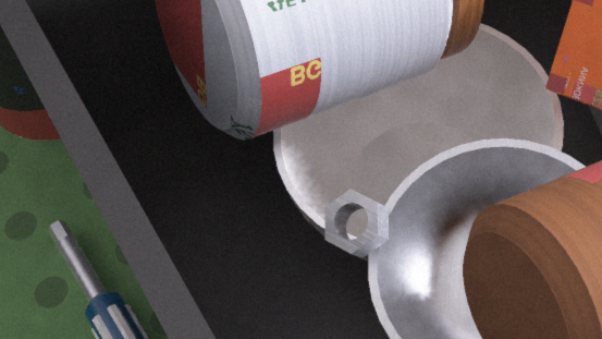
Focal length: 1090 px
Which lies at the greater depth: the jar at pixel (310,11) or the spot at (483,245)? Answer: That's the jar at pixel (310,11).
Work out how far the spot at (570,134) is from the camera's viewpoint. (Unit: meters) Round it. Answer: I'd say 0.48 metres.
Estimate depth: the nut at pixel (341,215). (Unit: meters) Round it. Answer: 0.37 metres from the camera.
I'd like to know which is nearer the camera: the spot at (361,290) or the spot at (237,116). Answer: That would be the spot at (237,116).
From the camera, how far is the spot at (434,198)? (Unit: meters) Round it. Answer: Close to 0.38 metres.
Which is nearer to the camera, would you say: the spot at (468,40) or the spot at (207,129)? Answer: The spot at (468,40) is nearer.
